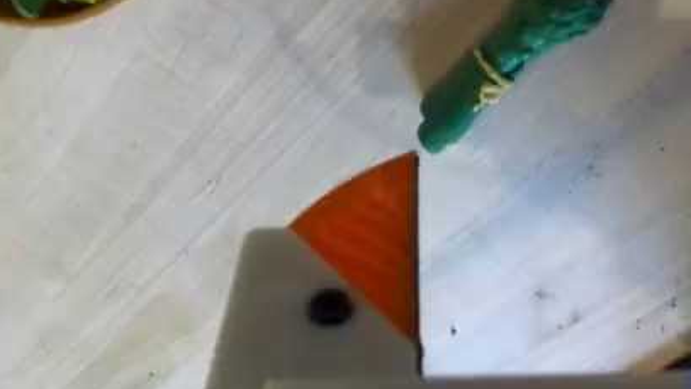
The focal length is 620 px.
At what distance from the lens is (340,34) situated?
302mm

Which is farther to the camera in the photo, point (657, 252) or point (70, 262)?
point (70, 262)

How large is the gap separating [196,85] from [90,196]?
0.103 m

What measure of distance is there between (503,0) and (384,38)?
0.059 meters

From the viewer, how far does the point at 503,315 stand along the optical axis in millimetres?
349

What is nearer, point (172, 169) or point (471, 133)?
point (471, 133)

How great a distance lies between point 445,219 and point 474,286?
0.146ft

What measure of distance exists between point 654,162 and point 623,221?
1.40 inches

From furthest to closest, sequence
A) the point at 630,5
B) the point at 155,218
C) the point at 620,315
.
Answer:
1. the point at 155,218
2. the point at 620,315
3. the point at 630,5

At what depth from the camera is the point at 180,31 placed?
1.054 ft

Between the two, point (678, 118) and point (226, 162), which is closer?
point (678, 118)

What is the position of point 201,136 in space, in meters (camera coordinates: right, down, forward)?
(-0.077, -0.032, 0.346)

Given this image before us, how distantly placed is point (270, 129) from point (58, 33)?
0.398 feet

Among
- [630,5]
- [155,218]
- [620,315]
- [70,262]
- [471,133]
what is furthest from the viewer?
[70,262]

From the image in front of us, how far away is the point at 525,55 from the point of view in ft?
0.852

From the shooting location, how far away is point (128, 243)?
0.390 m

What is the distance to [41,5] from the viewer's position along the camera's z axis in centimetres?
22.2

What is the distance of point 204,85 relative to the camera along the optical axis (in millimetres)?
332

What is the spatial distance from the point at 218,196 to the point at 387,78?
0.122 metres

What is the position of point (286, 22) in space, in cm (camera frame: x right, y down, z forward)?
(-2.9, -8.4, 30.6)

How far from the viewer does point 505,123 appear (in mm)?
300

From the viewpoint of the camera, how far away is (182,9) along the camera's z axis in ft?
1.037

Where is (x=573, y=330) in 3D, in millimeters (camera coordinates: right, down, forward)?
(130, 77, 344)
